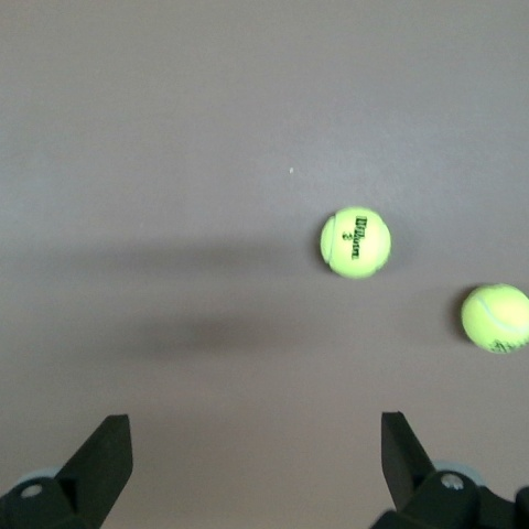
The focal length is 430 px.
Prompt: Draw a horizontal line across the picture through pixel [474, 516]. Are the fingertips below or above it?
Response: Above

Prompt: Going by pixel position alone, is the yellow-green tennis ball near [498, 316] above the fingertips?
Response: Yes

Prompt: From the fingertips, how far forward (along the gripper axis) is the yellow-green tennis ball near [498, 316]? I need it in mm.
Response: About 246 millimeters

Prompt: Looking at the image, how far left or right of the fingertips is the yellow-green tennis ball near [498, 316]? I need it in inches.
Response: Right 8.7 inches

